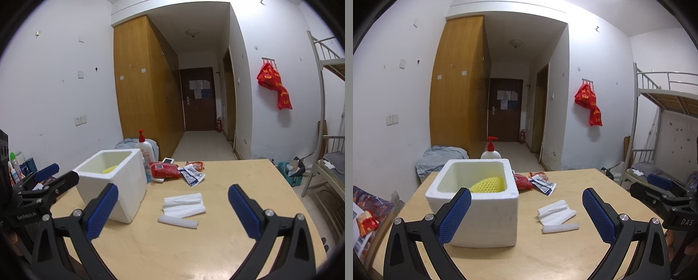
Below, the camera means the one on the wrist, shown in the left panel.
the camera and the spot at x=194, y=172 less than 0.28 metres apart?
No.
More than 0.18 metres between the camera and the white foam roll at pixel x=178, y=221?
Yes.
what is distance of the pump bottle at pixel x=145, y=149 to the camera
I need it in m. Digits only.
0.54
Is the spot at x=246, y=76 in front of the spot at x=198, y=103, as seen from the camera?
Yes.
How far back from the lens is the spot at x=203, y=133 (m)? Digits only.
3.90
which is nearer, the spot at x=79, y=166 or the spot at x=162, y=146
spot at x=79, y=166
